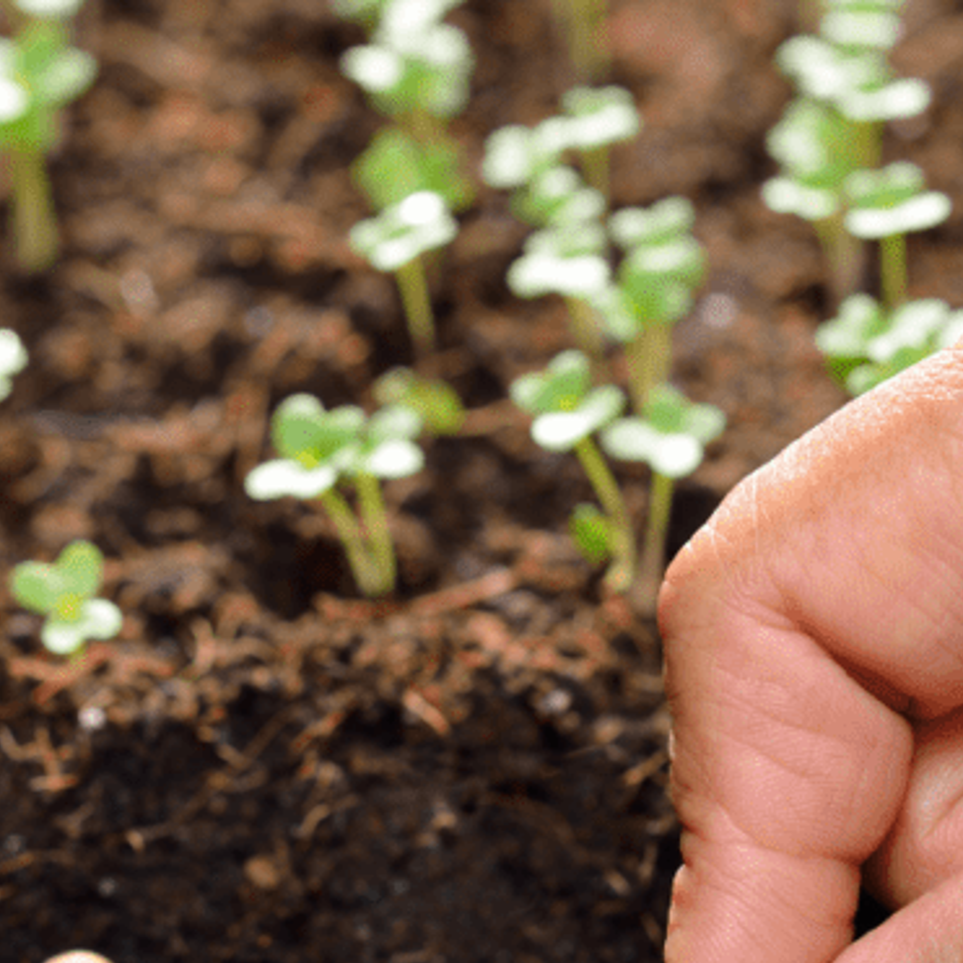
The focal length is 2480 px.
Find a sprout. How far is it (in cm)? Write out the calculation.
Location: (19, 120)
Opposite edges: (16, 35), (29, 273)
Apparent span = √((29 − 16)² + (273 − 35)²) = 238 px
Real span ≈ 3.3 cm
Distance from the camera = focal length × real span ÷ apparent span = 2480 × 3.3 ÷ 238 = 34.4 cm
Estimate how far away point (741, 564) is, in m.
0.24
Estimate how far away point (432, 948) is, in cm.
27.7
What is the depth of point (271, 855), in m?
0.28
